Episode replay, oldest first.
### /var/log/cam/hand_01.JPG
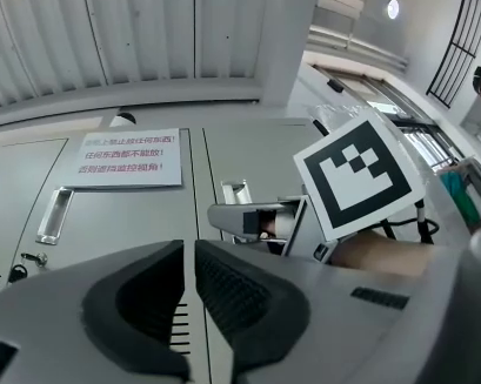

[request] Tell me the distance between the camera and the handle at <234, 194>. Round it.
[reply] 11 inches
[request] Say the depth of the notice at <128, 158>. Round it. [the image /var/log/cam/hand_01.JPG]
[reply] 11 inches
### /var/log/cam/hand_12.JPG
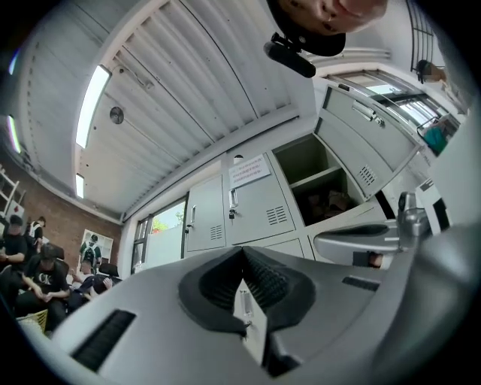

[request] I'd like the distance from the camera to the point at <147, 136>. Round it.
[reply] 49 inches
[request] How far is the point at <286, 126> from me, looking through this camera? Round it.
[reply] 49 inches
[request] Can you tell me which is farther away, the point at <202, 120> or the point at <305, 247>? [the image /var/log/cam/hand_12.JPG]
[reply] The point at <202, 120>
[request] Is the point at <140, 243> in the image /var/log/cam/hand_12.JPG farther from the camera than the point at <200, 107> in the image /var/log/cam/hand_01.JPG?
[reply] Yes
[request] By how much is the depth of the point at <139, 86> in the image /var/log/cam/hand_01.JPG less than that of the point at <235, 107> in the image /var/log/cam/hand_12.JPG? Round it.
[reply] 9 inches
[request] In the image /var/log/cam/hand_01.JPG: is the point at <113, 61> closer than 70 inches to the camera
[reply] Yes
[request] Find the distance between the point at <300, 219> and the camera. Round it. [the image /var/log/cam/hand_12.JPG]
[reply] 14 inches
